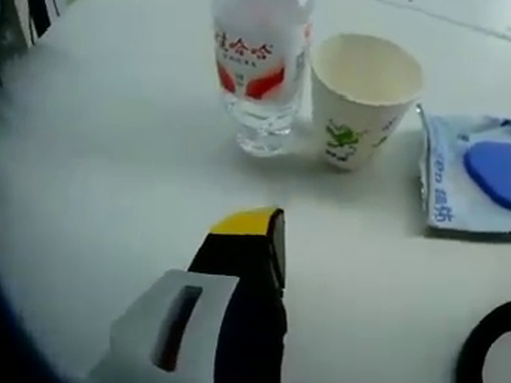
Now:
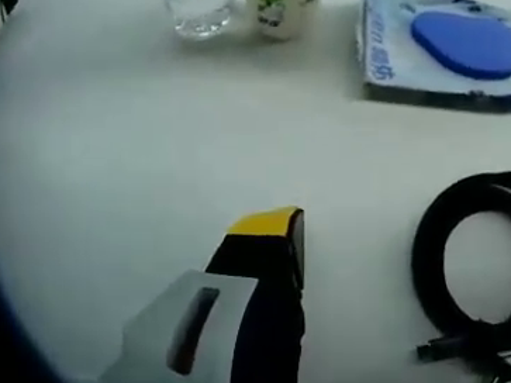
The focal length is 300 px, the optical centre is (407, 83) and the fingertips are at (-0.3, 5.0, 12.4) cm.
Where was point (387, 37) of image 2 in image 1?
[446, 174]
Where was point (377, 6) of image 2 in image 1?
[439, 142]
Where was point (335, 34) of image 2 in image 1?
[398, 166]
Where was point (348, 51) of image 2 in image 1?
[411, 187]
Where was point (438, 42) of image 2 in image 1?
[489, 177]
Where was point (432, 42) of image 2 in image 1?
[484, 177]
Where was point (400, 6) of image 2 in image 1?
[457, 137]
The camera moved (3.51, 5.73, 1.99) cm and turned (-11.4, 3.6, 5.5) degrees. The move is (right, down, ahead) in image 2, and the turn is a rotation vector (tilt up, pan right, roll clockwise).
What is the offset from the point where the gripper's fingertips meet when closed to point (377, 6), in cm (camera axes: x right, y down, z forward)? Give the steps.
In image 1: (439, 142)
Lens distortion: small
Corrected for the turn = (439, 142) rotated by (11.4, -3.6, -5.5) degrees = (422, 79)
Disparity in y = 79 - 6 = 73 px
Pixels from centre = 79 - 83 = -4 px
Depth = (focal length * move down - pixels from centre * move ahead) / disparity = (300 * 5.73 - (-4) * 1.99) / 73 = (1719 - (-7.96)) / 73 = 1726.96 / 73 = 23.7 cm
Right of the camera = (x - centre x) * depth / focal length = (377 - 407) * 23.7 / 300 = -2.4 cm
Down from the camera = (y - centre y) * depth / focal length = (6 - 83) * 23.7 / 300 = -6.1 cm
From the fingertips = (right, down, depth) - fingertips = (-2.4, -6.1, 23.7) - (-0.3, 5.0, 12.4) = (-2.1, -11.1, 11.3) cm
If I closed now, would that point be between the fingertips? no
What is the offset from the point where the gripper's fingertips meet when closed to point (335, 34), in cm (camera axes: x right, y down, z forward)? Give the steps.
In image 1: (398, 166)
Lens distortion: small
Corrected for the turn = (398, 166) rotated by (11.4, -3.6, -5.5) degrees = (385, 106)
Disparity in y = 106 - 34 = 72 px
Pixels from centre = 106 - 83 = 23 px
Depth = (focal length * move down - pixels from centre * move ahead) / disparity = (300 * 5.73 - 23 * 1.99) / 72 = (1719 - 45.77) / 72 = 1673.23 / 72 = 23.2 cm
Right of the camera ≈ -5.7 cm
Down from the camera ≈ -3.9 cm
From the fingertips = (right, down, depth) - fingertips = (-5.7, -3.9, 23.2) - (-0.3, 5.0, 12.4) = (-5.4, -8.9, 10.8) cm
If I closed now, would that point be between the fingertips? no
